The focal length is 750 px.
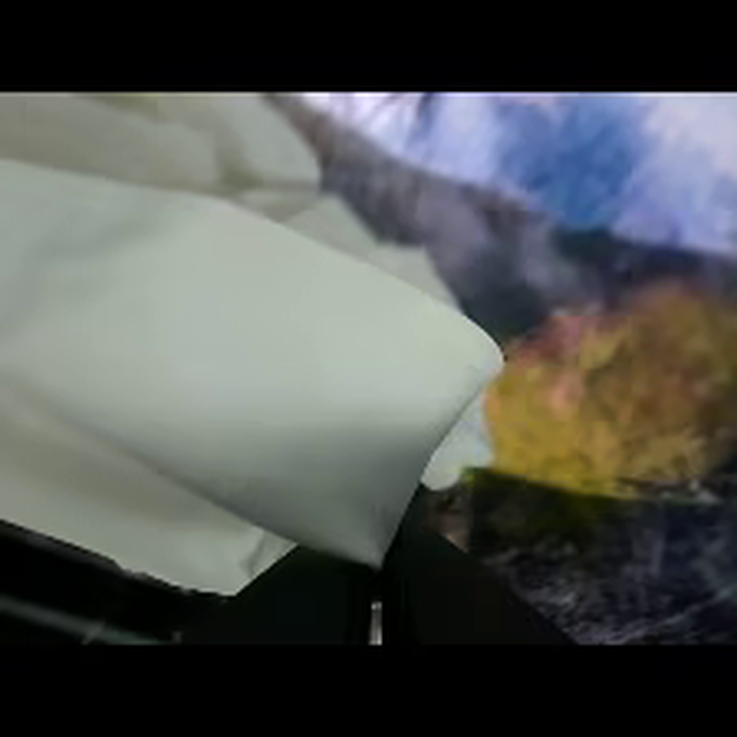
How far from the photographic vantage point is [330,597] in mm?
127

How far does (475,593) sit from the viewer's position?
12.4cm

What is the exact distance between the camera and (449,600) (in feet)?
0.401

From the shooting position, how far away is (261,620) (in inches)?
4.39

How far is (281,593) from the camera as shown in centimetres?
12.3
